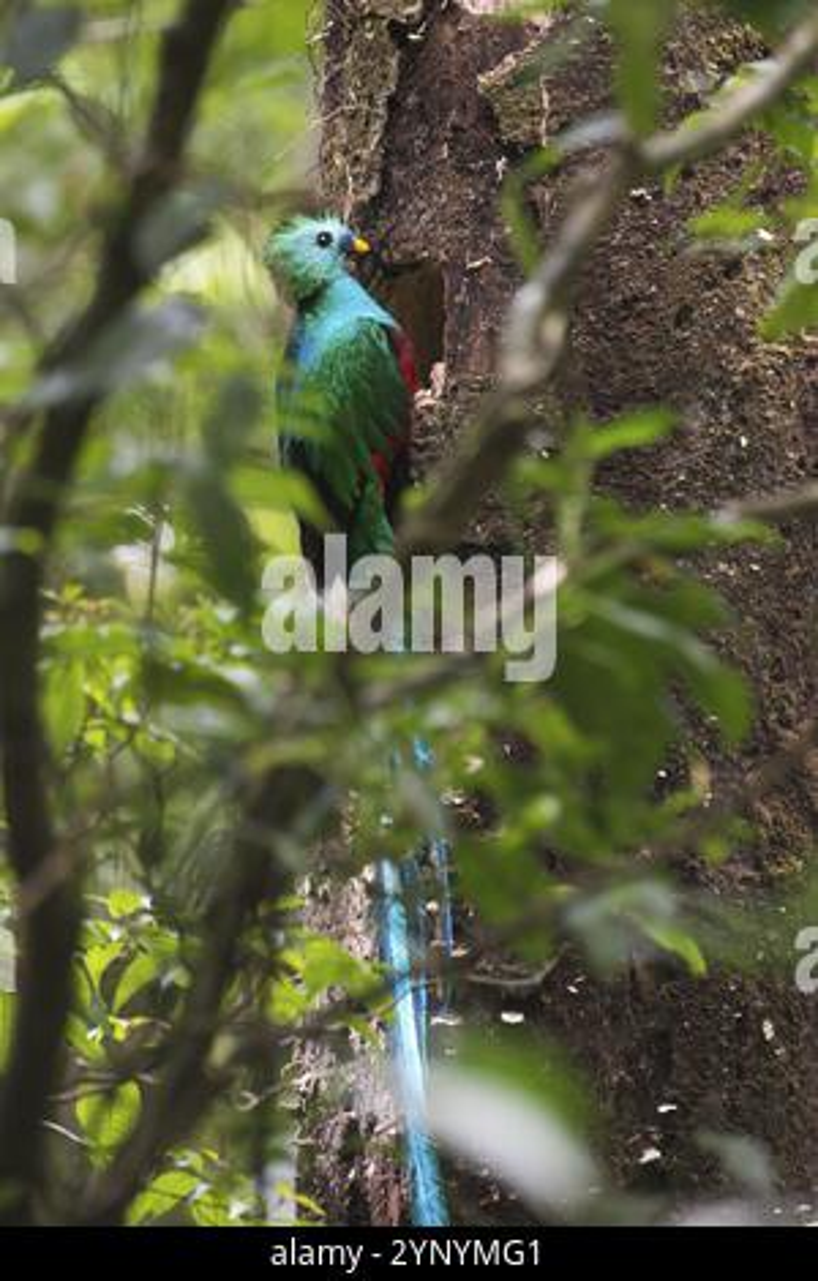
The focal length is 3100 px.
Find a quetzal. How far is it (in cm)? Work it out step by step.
Pixel: (364, 497)
Edge pixels: (323, 219), (437, 1225)
Size in pixels = sqrt((437 - 323)^2 + (1225 - 219)^2) = 1012 px
Real size ≈ 88.0 cm
Depth = focal length * real size / size in pixels = 3100 * 88.0 / 1012 = 269.6 cm
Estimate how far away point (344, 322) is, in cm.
275.9
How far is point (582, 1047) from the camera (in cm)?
222.9
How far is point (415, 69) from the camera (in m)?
2.572
